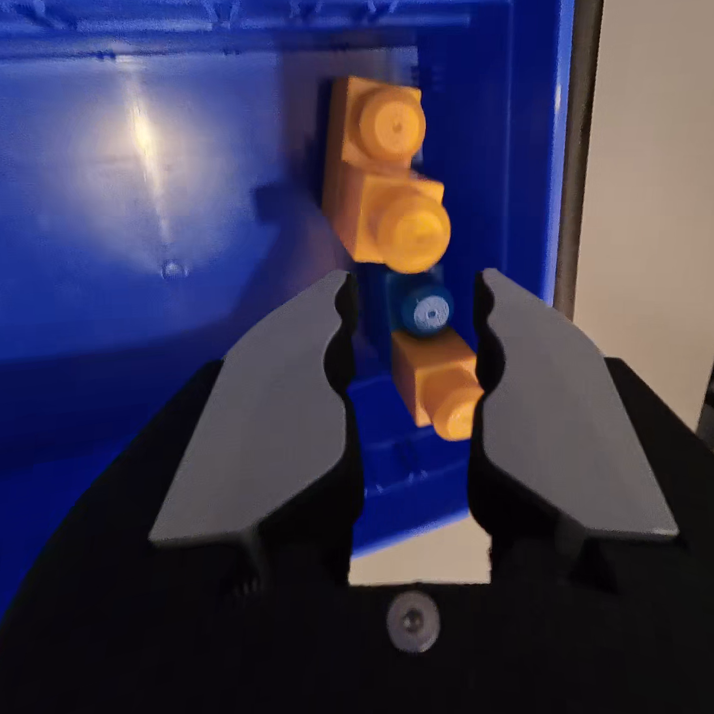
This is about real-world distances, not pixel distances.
How distant is the spot at 397,408 from the spot at 572,524?
20.7 cm

Distance of the spot at 550,345 from the lens?
9.4 cm

Is the spot at 516,351 less than 4 cm away from where the picture was taken? True or false?
False

I'd like the distance from the camera to the spot at 586,180.
25.5 cm

Compute the norm of the vector from the spot at 516,351 to the spot at 704,22.
28.5 cm

